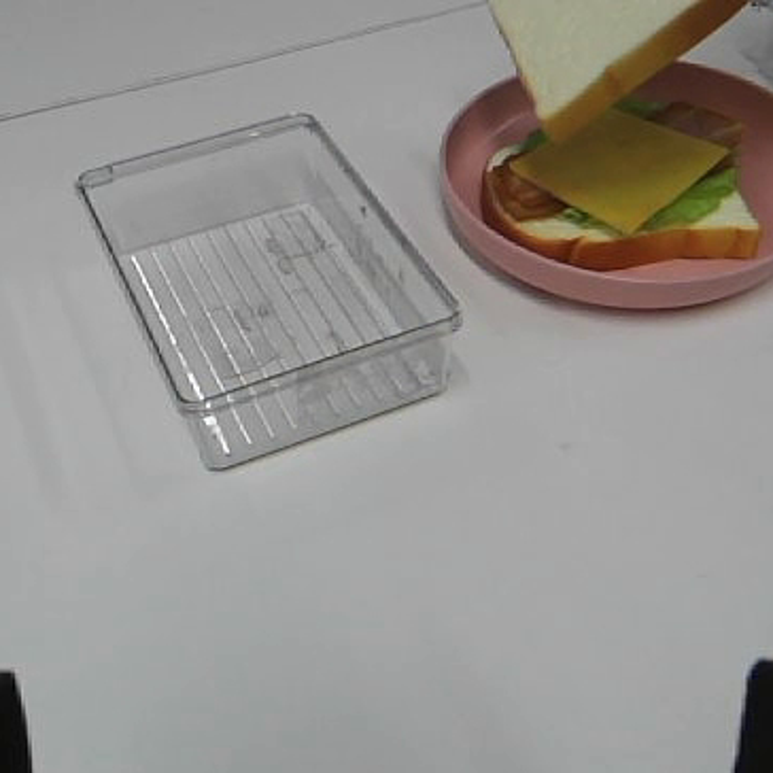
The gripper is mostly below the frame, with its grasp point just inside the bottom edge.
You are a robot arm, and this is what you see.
How far forward, along the gripper's axis, is the crust at (642, 69) from the tips of the jaws in millimeters? Format: JSON
=> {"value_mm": 422}
How big is the sideways gap from the hand to the crust at (642, 69), and which way in millimeters? Format: JSON Count right as positive.
=> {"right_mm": 128}
Vertical offset of the crust at (642, 69) w.r.t. gripper axis, gripper frame. Measure in millimeters. Format: JSON Count up as positive.
=> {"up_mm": 70}
